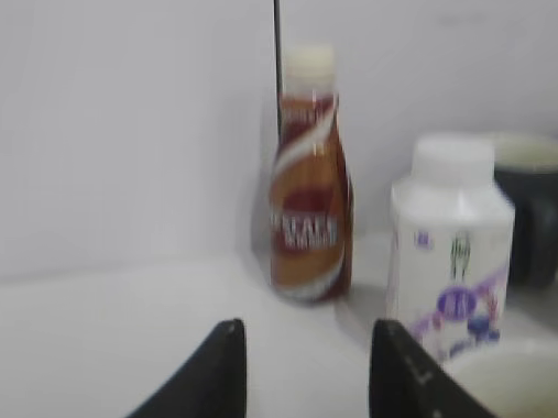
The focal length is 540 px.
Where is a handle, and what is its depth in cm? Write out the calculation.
Pixel: (545, 220)
Edges: (544, 286), (545, 199)
Span in the image = sqrt((545 - 544)**2 + (286 - 199)**2) = 87 px
Physical span ~ 5.4 cm
Depth = focal length * physical span / span in the image = 540 * 5.4 / 87 = 33.5 cm
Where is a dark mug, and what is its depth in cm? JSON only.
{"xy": [553, 196], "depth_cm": 34.9}
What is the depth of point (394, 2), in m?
0.394
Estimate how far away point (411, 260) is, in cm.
27.2
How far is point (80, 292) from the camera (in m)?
0.383
